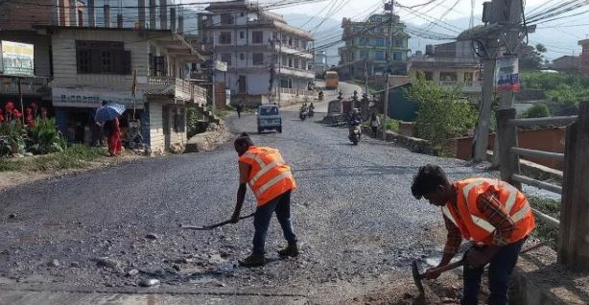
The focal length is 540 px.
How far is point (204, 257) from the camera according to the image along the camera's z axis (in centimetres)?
552

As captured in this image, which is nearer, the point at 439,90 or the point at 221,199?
the point at 221,199

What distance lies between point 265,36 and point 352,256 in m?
56.9

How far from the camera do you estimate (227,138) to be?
29871 millimetres

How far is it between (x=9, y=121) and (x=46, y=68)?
13.4 meters

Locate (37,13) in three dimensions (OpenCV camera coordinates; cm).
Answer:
(-1715, -930, 3697)

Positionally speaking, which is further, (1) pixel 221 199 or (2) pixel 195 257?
(1) pixel 221 199

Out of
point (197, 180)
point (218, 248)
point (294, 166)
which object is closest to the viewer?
point (218, 248)

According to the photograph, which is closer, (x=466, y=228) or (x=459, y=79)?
(x=466, y=228)

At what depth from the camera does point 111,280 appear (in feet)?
15.9

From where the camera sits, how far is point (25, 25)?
37220 millimetres

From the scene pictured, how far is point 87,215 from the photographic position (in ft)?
24.7

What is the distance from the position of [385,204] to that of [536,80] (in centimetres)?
4530

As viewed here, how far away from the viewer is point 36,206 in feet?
27.0

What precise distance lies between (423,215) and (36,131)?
39.3ft

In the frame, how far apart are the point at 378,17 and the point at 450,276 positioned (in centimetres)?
6745

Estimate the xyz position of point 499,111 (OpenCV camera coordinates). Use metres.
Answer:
(1.99, -0.40, 5.10)

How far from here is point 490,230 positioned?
320cm

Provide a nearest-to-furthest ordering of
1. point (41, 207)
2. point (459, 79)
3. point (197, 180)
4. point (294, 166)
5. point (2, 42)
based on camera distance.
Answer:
1. point (41, 207)
2. point (197, 180)
3. point (294, 166)
4. point (2, 42)
5. point (459, 79)

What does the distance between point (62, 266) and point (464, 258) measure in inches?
148

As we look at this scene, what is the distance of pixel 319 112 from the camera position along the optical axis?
5325 cm

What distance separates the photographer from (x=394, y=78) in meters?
57.6

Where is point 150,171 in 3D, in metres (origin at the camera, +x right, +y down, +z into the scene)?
(-3.39, 0.44, 12.91)
